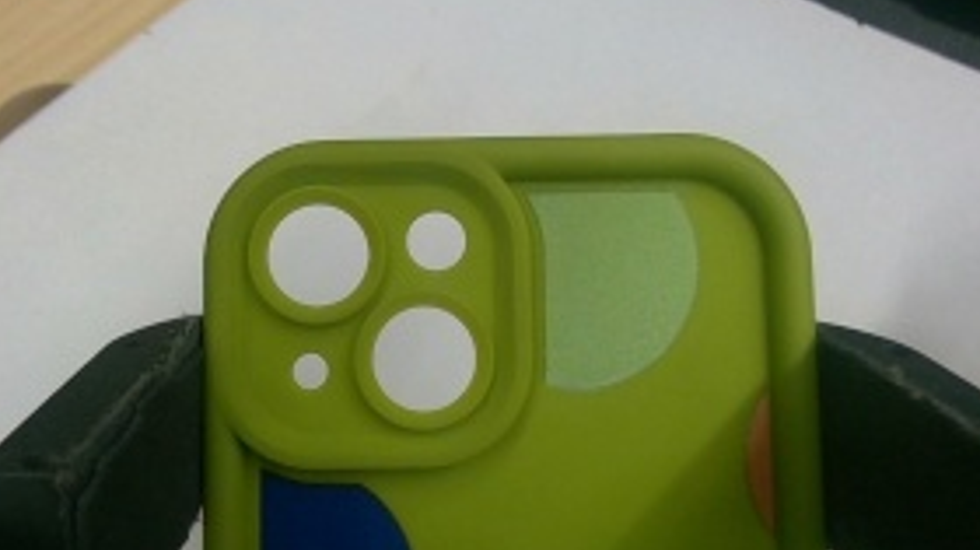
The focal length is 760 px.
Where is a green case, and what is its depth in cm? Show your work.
Location: (512, 513)
Endpoints: (208, 436), (813, 436)
Span in the image = 813 − 208 = 605 px
True span ≈ 6.7 cm
Distance = focal length × true span / span in the image = 760 × 6.7 / 605 = 8.4 cm
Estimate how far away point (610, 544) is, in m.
0.082
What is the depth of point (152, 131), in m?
0.290
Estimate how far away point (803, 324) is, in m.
0.084
